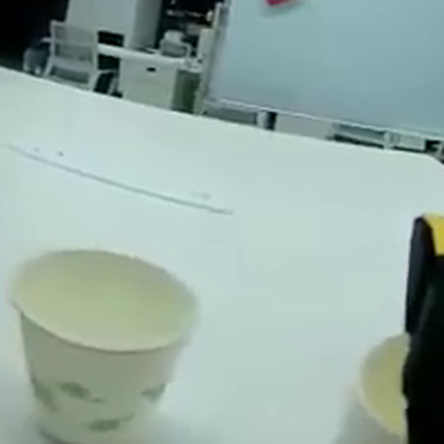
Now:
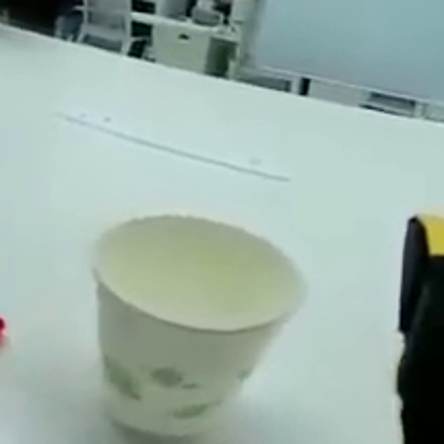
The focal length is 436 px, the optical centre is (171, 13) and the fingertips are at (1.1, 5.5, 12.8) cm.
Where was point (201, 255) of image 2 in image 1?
[112, 284]
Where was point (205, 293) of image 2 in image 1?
[108, 318]
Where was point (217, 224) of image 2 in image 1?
[122, 256]
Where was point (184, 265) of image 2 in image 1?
[95, 293]
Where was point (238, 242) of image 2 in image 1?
[140, 273]
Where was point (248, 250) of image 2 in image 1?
[149, 281]
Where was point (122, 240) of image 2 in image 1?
[36, 270]
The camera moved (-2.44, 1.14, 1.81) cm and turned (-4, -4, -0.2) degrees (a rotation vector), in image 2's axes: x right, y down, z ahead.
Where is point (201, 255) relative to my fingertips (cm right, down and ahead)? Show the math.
Match in image 1: (112, 284)
Lens distortion: too large to triangulate
Depth ~ 14.4 cm
Right of the camera ~ 1.1 cm
Down from the camera ~ 9.0 cm
Offset = (right, down, depth) - fingertips = (1.1, 9.0, 14.4) - (1.1, 5.5, 12.8) = (0.0, 3.5, 1.6) cm
Would closing now pinch that exact spot? no
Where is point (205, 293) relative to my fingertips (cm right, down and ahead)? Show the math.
Match in image 1: (108, 318)
Lens distortion: too large to triangulate
Depth ~ 11.9 cm
Right of the camera ~ 1.1 cm
Down from the camera ~ 9.0 cm
Offset = (right, down, depth) - fingertips = (1.1, 9.0, 11.9) - (1.1, 5.5, 12.8) = (0.0, 3.5, -0.9) cm
Would closing now pinch that exact spot? no
